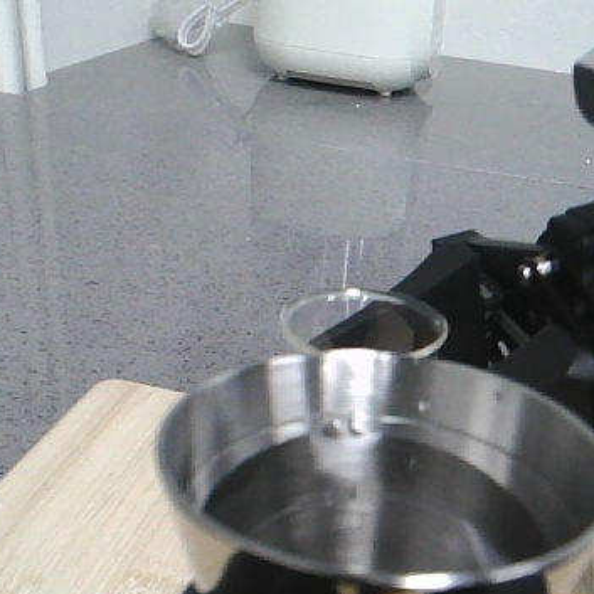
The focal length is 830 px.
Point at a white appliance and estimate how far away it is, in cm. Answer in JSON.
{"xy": [377, 46], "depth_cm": 88.5}
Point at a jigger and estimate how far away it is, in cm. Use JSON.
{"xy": [389, 512], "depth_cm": 11.0}
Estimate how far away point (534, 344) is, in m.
0.232
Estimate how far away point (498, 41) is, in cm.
121.1
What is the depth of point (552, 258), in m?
0.256
